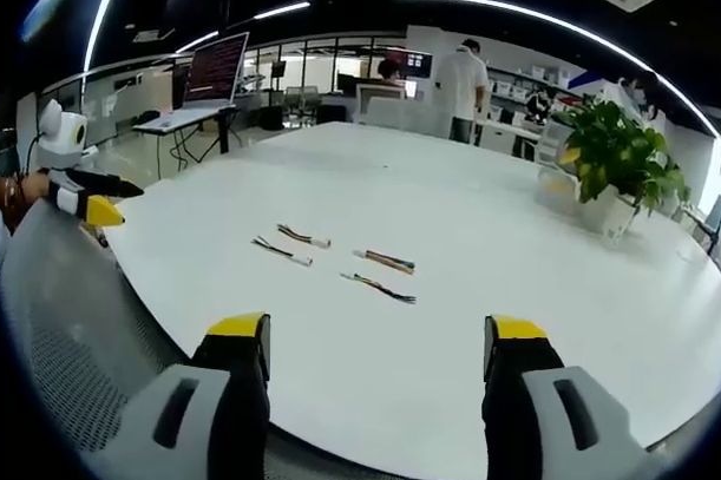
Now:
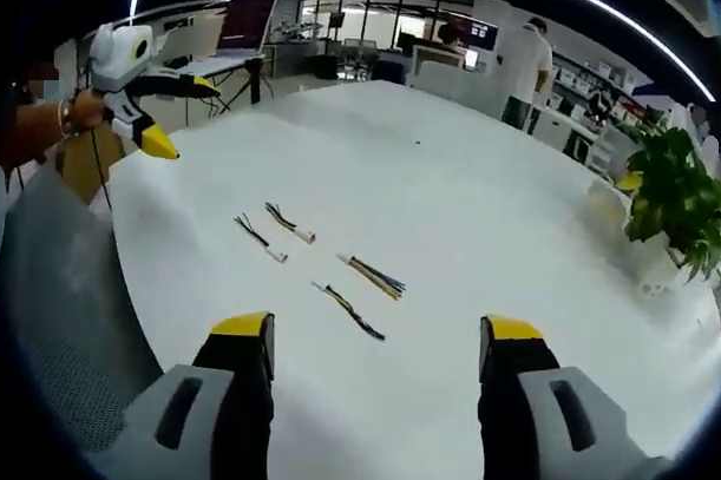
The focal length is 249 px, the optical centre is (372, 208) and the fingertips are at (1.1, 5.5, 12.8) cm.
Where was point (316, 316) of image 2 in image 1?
[353, 297]
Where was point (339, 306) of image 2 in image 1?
[368, 286]
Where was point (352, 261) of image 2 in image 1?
[367, 253]
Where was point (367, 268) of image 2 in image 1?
[382, 256]
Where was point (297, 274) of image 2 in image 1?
[325, 271]
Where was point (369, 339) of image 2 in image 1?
[402, 304]
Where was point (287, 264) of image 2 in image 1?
[313, 266]
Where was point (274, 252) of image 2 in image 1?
[300, 259]
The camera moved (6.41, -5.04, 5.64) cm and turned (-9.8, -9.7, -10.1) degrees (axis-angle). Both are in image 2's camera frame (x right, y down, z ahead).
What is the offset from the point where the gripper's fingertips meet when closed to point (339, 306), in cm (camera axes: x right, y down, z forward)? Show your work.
Match in image 1: (368, 286)
Lens distortion: small
With the camera's turn undone = (368, 286) rotated by (9.8, 9.7, 10.1) degrees = (400, 244)
Shift in y = 244 − 306 = -62 px
Pixels from centre = 244 − 208 = 36 px
Depth = (focal length × move down − pixels from centre × move ahead) / shift = (249 × (-5.04) − 36 × 5.64) / (-62) = (-1254.96 − 203.04) / (-62) = -1458 / (-62) = 23.5 cm
Right of the camera ≈ -3.3 cm
Down from the camera ≈ 9.8 cm
From the fingertips = (right, down, depth) − fingertips = (-3.3, 9.8, 23.5) − (1.1, 5.5, 12.8) = (-4.4, 4.3, 10.7) cm
Would the fingertips close on that exact spot? no
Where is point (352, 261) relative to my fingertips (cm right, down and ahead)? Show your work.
Match in image 1: (367, 253)
Lens distortion: small
With the camera's turn undone = (367, 253) rotated by (9.8, 9.7, 10.1) degrees = (405, 212)
Shift in x = 405 − 352 = 53 px
Pixels from centre = 405 − 372 = 33 px
Depth = (focal length × move right − pixels from centre × move ahead) / shift = (249 × 6.41 − 33 × 5.64) / 53 = (1596.09 − 186.12) / 53 = 1409.97 / 53 = 26.6 cm
Right of the camera = (x − centre x) × depth / focal length = (352 − 372) × 26.6 / 249 = -2.1 cm
Down from the camera = (y − centre y) × depth / focal length = (261 − 208) × 26.6 / 249 = 5.7 cm
From the fingertips = (right, down, depth) − fingertips = (-2.1, 5.7, 26.6) − (1.1, 5.5, 12.8) = (-3.2, 0.2, 13.8) cm
Would the fingertips close on that exact spot? no
